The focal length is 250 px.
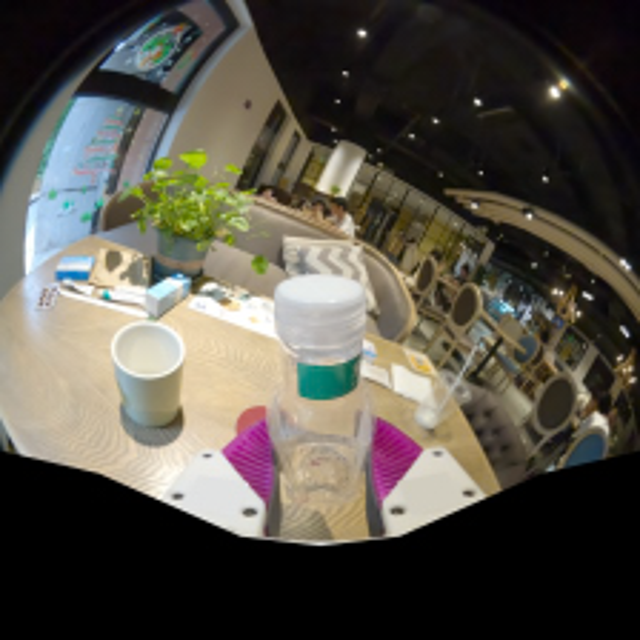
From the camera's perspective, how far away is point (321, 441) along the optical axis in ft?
0.329

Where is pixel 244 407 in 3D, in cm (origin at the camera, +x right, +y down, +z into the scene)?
(-10.7, 12.4, 32.5)

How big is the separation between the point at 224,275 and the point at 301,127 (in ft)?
16.651

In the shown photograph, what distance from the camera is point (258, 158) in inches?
143.39

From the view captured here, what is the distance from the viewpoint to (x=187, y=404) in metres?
0.282

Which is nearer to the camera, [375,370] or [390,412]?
[390,412]

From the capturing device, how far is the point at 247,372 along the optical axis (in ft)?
1.267

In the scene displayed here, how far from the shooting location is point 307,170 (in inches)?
217.81

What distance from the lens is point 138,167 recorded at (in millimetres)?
1134

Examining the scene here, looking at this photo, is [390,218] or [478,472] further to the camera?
[390,218]

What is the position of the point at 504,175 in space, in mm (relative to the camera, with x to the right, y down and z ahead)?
(2924, -2283, 2587)

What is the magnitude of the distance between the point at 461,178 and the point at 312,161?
142.39 inches

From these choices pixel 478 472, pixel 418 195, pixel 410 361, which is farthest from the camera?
pixel 418 195

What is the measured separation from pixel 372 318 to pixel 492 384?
2819 mm

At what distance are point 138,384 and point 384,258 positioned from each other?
1.581 meters

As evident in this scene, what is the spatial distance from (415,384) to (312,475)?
0.536m

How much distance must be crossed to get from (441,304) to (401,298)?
10.957ft

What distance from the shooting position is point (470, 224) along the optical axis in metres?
5.537

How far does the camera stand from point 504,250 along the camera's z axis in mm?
5370

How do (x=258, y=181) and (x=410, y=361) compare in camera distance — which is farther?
(x=258, y=181)

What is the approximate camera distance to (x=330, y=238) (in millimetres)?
1512

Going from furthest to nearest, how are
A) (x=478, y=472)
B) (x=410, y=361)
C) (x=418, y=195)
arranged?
1. (x=418, y=195)
2. (x=410, y=361)
3. (x=478, y=472)

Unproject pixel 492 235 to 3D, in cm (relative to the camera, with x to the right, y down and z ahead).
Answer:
(463.8, -224.7, 524.5)
